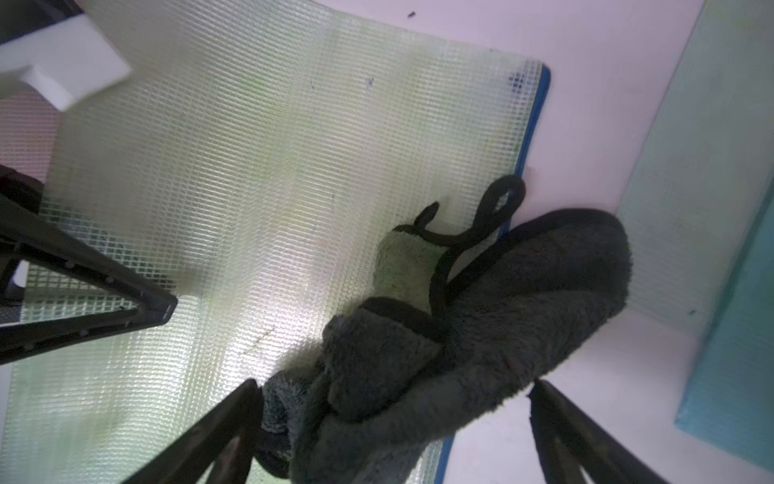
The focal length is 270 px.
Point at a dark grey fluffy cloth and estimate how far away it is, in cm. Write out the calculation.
Position in the image: (554, 261)
Edges: (259, 461), (591, 210)
Span in the image = sqrt((591 - 259)**2 + (461 - 210)**2) = 416 px
Physical span ~ 23.7 cm
Distance = focal length * physical span / span in the image = 270 * 23.7 / 416 = 15.4 cm
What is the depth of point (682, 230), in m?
0.155
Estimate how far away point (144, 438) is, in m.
0.169
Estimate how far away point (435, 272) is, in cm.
15.1
